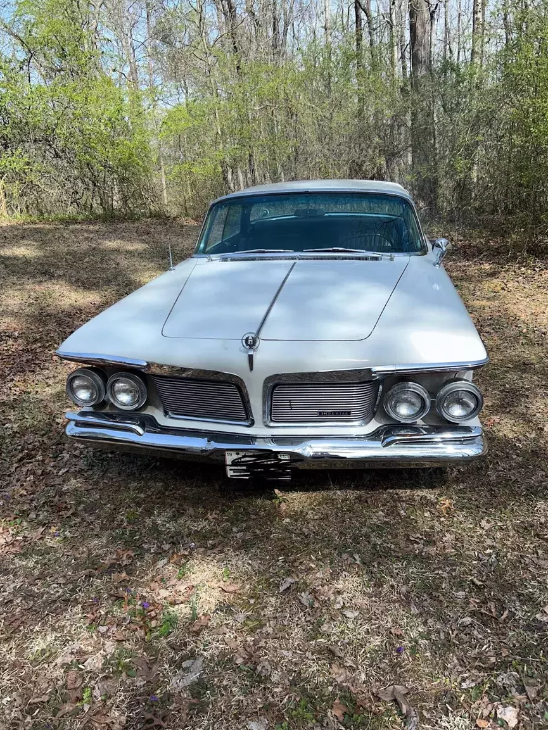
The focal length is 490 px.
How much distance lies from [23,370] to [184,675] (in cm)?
371

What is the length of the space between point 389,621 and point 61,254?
8898mm

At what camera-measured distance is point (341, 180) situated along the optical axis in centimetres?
437

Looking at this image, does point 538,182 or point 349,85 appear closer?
point 538,182

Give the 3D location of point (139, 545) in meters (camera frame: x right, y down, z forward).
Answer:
(-0.70, 0.94, 2.57)

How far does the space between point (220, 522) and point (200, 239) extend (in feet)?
7.58

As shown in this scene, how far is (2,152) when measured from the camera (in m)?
12.8

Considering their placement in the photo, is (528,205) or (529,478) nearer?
(529,478)

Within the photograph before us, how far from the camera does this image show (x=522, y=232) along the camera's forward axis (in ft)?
27.1

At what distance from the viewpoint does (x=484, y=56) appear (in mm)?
11097

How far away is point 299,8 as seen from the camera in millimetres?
22253

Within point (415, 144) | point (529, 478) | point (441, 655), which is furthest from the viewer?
point (415, 144)

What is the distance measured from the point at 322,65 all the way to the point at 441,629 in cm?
1461

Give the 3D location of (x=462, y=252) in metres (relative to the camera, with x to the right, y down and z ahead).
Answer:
(3.67, -2.19, 9.61)

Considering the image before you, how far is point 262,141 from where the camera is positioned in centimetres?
1471

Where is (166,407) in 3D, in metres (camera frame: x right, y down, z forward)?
(-0.57, 0.22, 2.61)

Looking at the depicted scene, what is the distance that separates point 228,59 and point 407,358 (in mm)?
15435

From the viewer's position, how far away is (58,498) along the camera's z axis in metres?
2.96

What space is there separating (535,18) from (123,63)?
11945 mm

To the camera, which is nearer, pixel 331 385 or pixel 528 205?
pixel 331 385

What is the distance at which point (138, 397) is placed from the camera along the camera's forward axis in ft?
8.52

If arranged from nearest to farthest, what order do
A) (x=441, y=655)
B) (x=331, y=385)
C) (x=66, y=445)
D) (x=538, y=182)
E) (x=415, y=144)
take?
1. (x=441, y=655)
2. (x=331, y=385)
3. (x=66, y=445)
4. (x=538, y=182)
5. (x=415, y=144)

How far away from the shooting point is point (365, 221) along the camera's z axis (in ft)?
12.3
